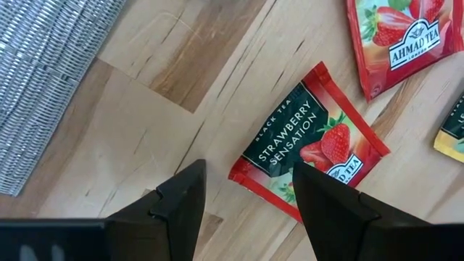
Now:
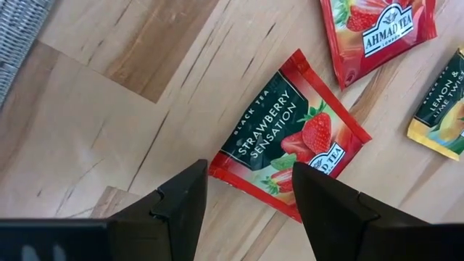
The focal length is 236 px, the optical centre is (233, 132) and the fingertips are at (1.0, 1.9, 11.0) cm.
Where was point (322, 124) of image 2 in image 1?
[341, 135]
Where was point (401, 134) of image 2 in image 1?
[427, 146]
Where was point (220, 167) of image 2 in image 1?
[240, 172]
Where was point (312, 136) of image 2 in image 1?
[330, 146]
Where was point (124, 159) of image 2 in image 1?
[161, 165]
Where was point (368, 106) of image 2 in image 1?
[393, 117]
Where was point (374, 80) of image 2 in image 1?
[399, 92]
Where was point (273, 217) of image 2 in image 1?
[297, 226]
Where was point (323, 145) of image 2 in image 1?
[341, 155]
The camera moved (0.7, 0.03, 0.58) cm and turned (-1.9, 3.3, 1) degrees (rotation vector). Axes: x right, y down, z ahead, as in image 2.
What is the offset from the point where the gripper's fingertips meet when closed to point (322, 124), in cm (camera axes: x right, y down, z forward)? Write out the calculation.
In image 1: (341, 135)
Lens distortion: small
With the camera's turn undone = (341, 135) rotated by (1.9, -3.3, -1) degrees = (325, 125)
Disparity in x = 325 − 322 = 3 px, too small to triangulate
Depth ≈ 11.4 cm
Right of the camera = (x − centre x) × depth / focal length = (322 − 233) × 11.4 / 236 = 4.3 cm
Down from the camera = (y − centre y) × depth / focal length = (124 − 132) × 11.4 / 236 = -0.4 cm
From the fingertips = (right, down, depth) − fingertips = (4.3, -0.4, 11.4) − (1.0, 1.9, 11.0) = (3.3, -2.3, 0.4) cm
Between the fingers? no
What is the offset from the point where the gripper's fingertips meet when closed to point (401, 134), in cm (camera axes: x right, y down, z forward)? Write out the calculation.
In image 1: (427, 146)
Lens distortion: small
With the camera's turn undone = (427, 146) rotated by (1.9, -3.3, -1) degrees = (405, 135)
Disparity in x = 405 − 401 = 4 px, too small to triangulate
Depth ≈ 14.5 cm
Right of the camera = (x − centre x) × depth / focal length = (401 − 233) × 14.5 / 236 = 10.3 cm
Down from the camera = (y − centre y) × depth / focal length = (134 − 132) × 14.5 / 236 = 0.1 cm
From the fingertips = (right, down, depth) − fingertips = (10.3, 0.1, 14.5) − (1.0, 1.9, 11.0) = (9.3, -1.8, 3.5) cm
Between the fingers? no
